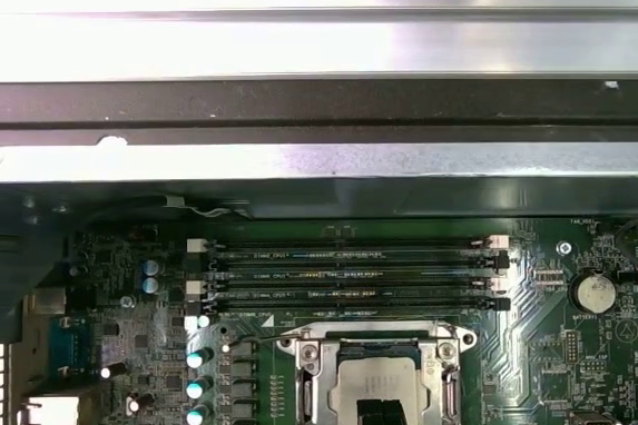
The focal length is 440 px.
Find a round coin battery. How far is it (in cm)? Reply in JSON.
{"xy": [592, 293], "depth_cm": 22.5}
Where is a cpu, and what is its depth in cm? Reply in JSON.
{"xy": [373, 385], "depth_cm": 21.9}
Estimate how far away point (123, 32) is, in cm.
25.6
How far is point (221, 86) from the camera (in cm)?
8.1
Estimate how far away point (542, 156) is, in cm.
8.2
